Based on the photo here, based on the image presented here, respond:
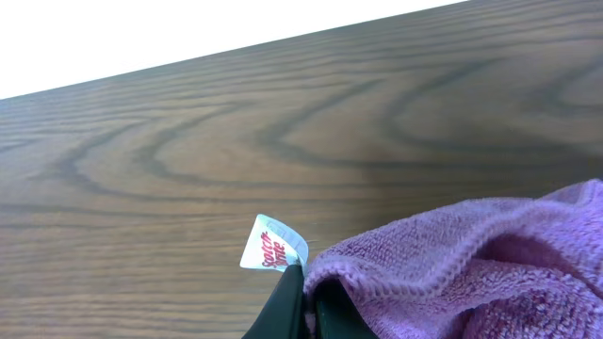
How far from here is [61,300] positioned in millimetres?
232

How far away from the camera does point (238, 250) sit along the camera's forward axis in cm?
21.7

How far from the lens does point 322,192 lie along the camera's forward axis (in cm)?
21.9

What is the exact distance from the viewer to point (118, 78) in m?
0.311

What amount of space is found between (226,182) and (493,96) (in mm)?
207

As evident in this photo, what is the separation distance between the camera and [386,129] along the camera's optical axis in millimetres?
226

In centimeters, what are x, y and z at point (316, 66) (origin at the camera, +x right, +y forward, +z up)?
(1.0, 26.2, 8.9)

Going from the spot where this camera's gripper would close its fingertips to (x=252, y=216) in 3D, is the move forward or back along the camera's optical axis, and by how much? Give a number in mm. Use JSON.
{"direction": "forward", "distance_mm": 129}

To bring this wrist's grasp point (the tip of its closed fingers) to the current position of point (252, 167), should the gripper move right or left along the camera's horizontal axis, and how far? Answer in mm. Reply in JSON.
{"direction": "left", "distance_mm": 39}

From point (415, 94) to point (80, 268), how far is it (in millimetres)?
294

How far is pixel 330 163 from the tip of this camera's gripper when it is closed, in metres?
0.138

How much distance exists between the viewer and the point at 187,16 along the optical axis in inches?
11.58

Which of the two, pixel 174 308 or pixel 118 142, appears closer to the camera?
pixel 174 308

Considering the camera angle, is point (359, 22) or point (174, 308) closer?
point (174, 308)

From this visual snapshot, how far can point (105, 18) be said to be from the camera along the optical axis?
0.317 meters

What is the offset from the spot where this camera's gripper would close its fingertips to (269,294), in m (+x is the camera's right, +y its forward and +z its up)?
(-0.022, 0.106, -0.048)

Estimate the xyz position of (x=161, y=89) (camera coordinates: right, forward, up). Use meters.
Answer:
(-0.136, 0.291, 0.077)

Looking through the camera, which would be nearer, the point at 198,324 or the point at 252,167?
the point at 198,324

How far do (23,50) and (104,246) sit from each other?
0.276 m

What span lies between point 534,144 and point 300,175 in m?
0.159

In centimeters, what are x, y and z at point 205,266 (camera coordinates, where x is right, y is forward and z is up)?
(-7.0, 21.7, -6.9)

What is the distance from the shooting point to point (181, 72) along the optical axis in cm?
29.5

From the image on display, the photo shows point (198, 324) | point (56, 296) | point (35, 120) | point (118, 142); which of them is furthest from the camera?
point (35, 120)

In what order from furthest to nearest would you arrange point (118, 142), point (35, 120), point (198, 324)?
point (35, 120) > point (118, 142) > point (198, 324)

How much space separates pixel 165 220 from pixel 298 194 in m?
0.108

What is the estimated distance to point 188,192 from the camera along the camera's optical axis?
243 mm

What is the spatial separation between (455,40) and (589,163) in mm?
126
